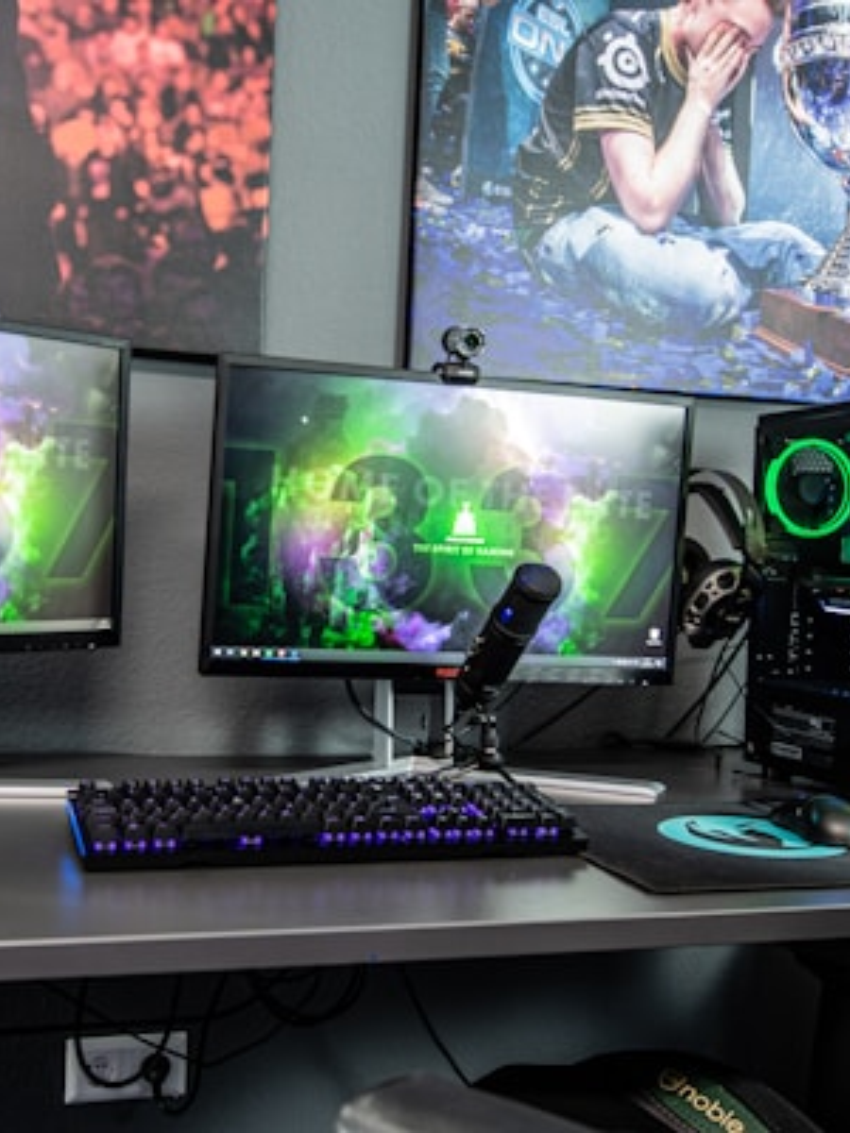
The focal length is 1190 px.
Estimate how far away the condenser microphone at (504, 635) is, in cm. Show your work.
Edges: (548, 564), (462, 705)
True size across the line of sight ≈ 17.1 cm
Apparent size = √((548 − 462)² + (705 − 564)²) = 165 px
Depth = focal length × true size / apparent size = 1190 × 17.1 / 165 = 123.3 cm
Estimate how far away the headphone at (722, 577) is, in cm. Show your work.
Edges: (715, 468), (708, 649)
True size across the line of sight ≈ 24.1 cm
Apparent size = √((715 − 708)² + (649 − 468)²) = 181 px
Depth = focal length × true size / apparent size = 1190 × 24.1 / 181 = 158.4 cm
